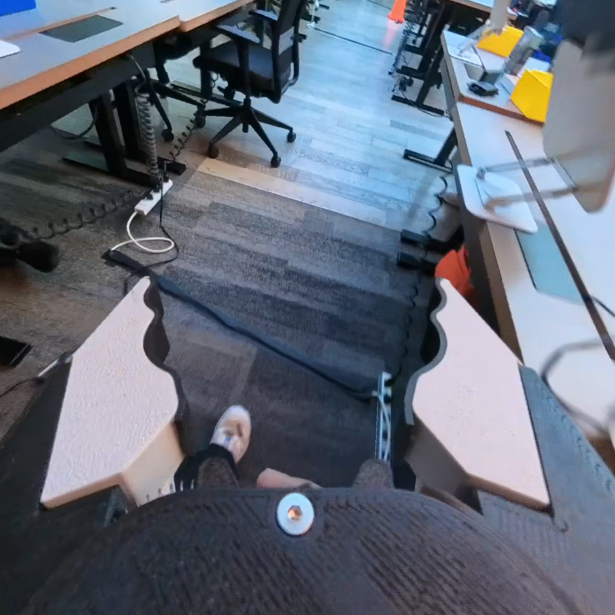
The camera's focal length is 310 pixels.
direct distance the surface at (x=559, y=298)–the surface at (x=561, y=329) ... 8.1 cm.
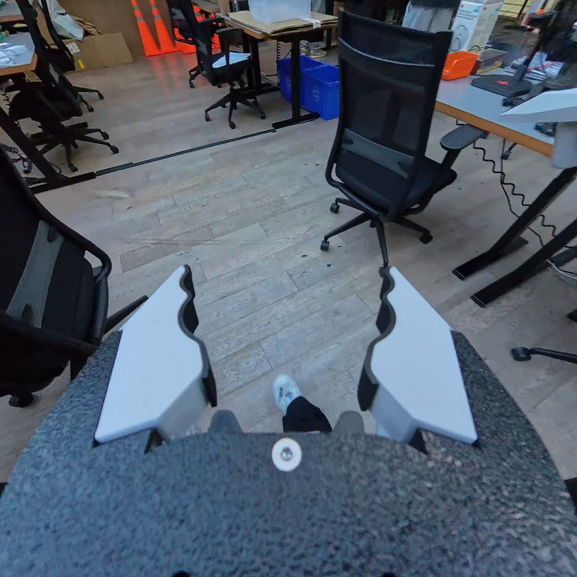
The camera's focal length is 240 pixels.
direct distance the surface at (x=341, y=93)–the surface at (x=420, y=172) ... 52.5 cm.
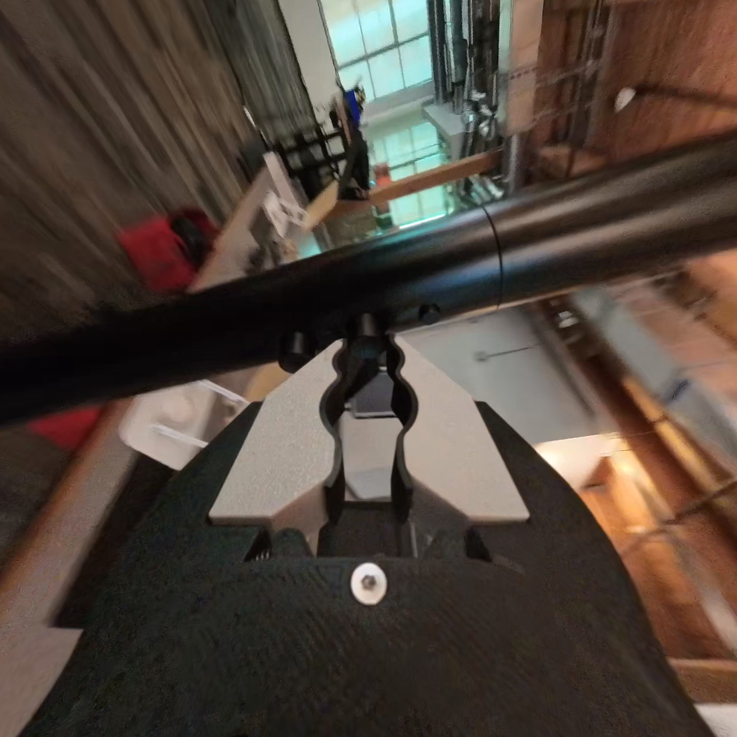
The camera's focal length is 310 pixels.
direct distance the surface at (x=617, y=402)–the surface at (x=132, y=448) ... 412.3 cm.
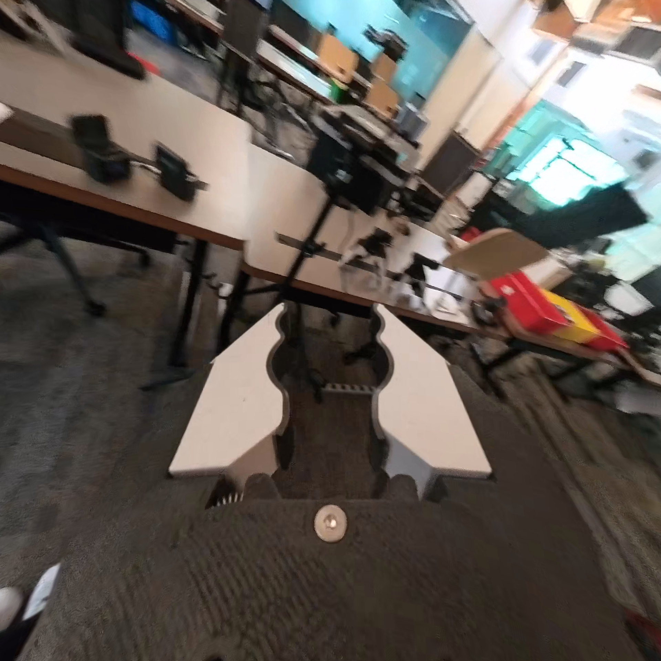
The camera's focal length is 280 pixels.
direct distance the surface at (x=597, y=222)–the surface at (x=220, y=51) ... 413.9 cm.
